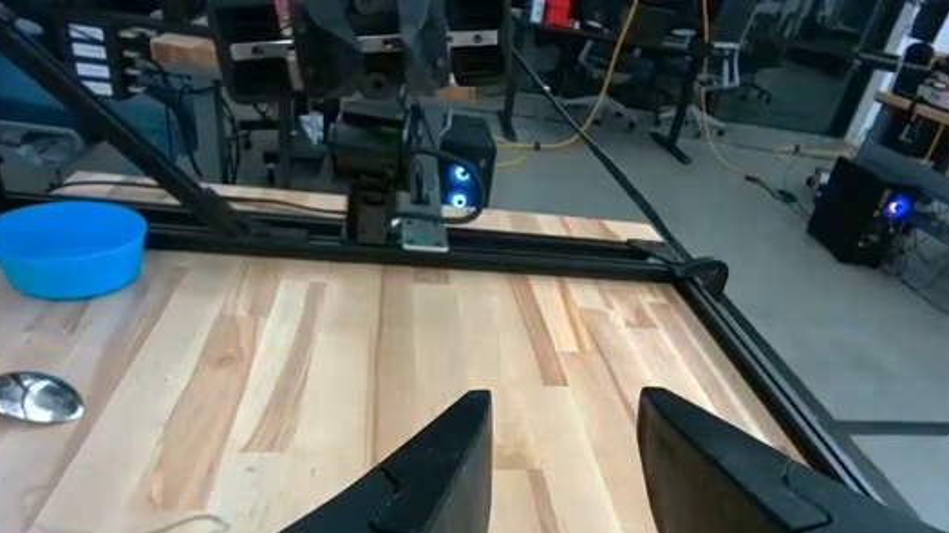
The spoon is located 449 millimetres from the end effector's fingertips.
